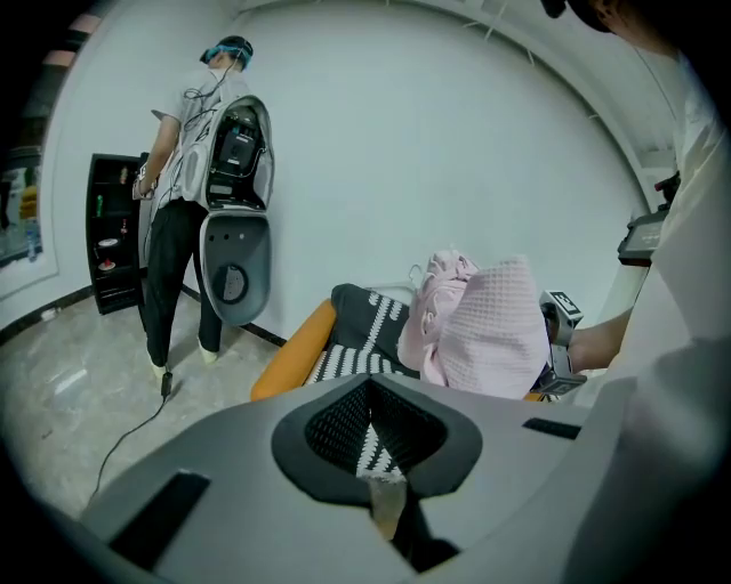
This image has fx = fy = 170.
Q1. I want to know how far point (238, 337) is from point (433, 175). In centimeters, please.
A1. 141.7 cm

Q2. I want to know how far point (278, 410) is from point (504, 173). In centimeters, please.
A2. 108.3 cm

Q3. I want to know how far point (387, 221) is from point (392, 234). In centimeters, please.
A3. 6.2 cm

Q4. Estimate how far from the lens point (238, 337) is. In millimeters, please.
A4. 935 mm

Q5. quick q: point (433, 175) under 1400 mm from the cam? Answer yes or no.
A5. yes

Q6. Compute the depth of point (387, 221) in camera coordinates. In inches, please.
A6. 29.9 in

